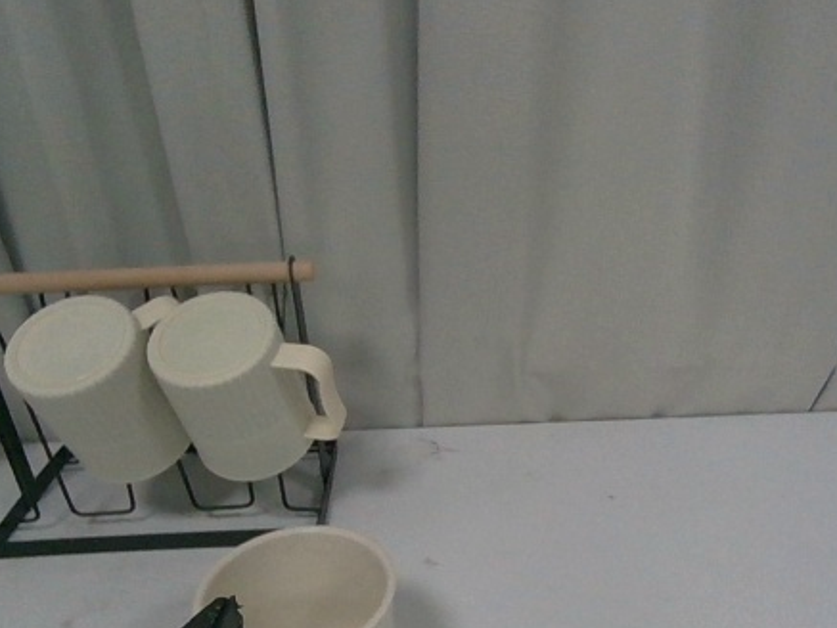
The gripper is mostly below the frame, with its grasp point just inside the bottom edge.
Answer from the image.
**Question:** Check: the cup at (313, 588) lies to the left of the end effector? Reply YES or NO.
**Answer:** YES.

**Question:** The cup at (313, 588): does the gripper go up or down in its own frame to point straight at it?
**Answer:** Down.

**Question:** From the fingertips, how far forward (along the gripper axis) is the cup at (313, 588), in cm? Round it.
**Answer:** 24 cm.

